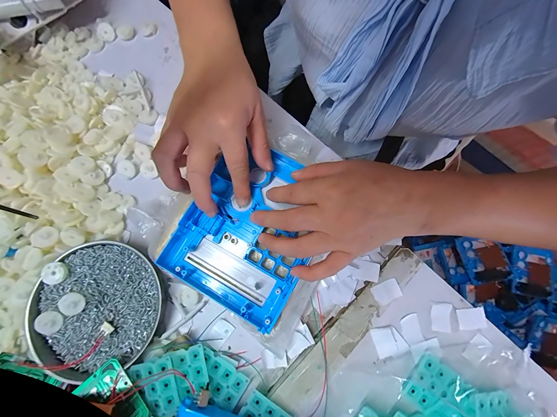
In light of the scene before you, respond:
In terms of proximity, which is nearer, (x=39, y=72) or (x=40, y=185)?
(x=40, y=185)

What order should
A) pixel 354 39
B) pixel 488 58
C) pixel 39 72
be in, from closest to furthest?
pixel 488 58
pixel 354 39
pixel 39 72

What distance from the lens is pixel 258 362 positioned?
9.95 inches

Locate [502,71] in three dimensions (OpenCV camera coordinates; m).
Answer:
(0.147, -0.090, 0.154)

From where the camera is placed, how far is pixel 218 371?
245 mm

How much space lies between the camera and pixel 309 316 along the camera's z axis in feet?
0.862

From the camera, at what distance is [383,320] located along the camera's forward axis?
0.814 feet

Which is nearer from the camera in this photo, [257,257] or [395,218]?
[395,218]

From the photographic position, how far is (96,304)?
0.850ft

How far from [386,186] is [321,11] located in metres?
0.156

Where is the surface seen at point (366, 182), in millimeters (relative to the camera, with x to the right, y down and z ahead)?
(73, -22, 195)

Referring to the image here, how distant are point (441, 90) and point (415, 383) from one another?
268mm

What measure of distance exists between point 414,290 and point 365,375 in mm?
102

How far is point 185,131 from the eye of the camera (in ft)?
0.659

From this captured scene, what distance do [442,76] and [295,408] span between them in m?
0.320

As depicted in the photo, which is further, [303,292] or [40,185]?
[40,185]

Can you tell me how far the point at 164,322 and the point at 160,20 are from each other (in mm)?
409

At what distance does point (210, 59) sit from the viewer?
0.661 ft

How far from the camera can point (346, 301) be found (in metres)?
0.258

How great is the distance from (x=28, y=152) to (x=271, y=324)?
32.2 centimetres

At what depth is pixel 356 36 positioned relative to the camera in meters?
0.188

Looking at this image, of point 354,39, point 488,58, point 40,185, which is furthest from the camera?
point 40,185

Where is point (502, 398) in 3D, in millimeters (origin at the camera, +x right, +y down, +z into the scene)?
(211, 180, 221)
